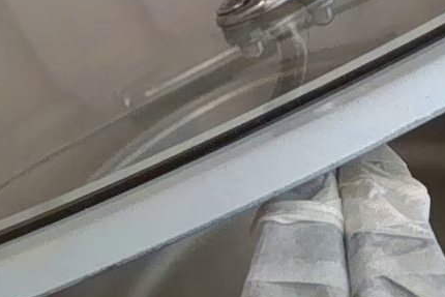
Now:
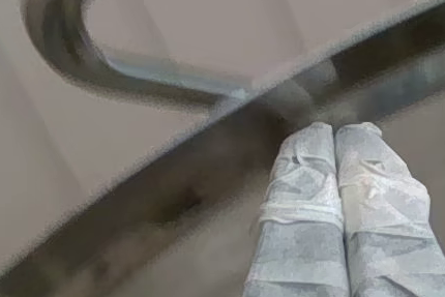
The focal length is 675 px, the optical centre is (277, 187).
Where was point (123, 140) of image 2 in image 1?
out of view
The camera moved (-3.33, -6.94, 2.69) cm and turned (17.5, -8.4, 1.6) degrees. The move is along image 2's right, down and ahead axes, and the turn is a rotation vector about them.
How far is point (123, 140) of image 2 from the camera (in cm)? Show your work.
In image 1: out of view, so can't triangulate
Depth by eye ≈ 33.8 cm
